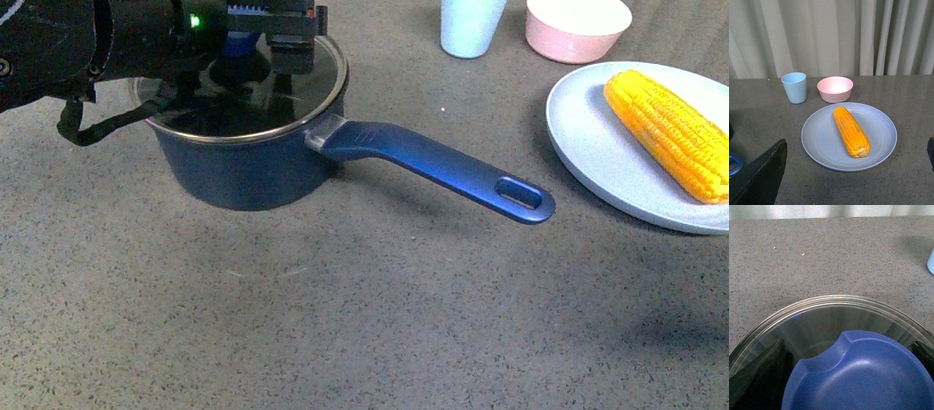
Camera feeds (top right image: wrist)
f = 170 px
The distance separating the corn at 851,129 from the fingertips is 277 mm.
